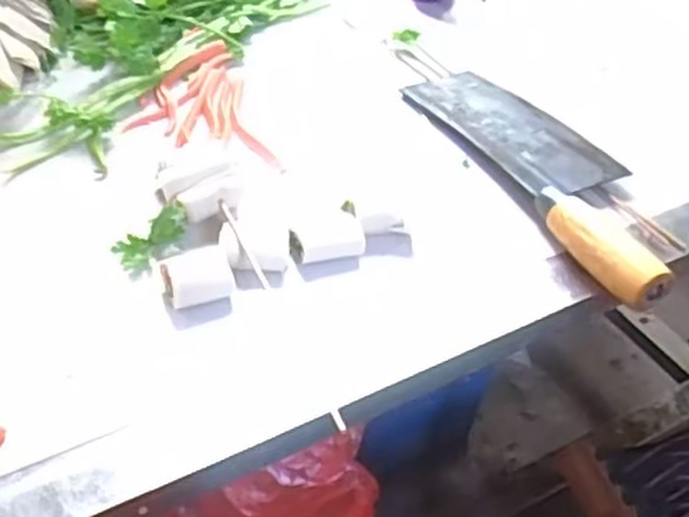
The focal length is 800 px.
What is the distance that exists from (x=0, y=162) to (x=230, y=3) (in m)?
0.250

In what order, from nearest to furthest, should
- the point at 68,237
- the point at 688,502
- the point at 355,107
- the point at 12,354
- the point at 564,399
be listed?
1. the point at 12,354
2. the point at 68,237
3. the point at 355,107
4. the point at 688,502
5. the point at 564,399

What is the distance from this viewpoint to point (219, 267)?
440 mm

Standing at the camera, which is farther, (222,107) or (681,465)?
(681,465)

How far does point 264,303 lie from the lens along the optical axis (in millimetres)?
455

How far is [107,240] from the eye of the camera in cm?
47.8

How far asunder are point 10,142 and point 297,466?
1.060ft

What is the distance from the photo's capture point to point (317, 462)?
63.7 cm

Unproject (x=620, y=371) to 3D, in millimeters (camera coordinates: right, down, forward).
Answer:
(379, 155, 1092)

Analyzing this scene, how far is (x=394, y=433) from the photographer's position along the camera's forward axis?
89.1 cm

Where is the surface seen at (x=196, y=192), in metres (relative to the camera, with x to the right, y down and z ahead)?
(-0.089, -0.040, 0.479)

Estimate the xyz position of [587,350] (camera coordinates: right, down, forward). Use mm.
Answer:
(343, 129, 1121)

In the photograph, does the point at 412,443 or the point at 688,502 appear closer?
the point at 688,502

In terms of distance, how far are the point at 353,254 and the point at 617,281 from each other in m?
0.153

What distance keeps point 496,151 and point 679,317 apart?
797 millimetres

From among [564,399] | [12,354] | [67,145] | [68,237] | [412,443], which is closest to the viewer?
[12,354]

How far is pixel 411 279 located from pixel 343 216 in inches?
2.19

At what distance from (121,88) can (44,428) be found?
0.932 feet

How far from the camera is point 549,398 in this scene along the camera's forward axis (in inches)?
40.82

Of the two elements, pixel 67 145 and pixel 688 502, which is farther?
pixel 688 502

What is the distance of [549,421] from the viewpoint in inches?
40.66

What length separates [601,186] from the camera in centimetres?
53.8

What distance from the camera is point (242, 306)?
0.450 meters
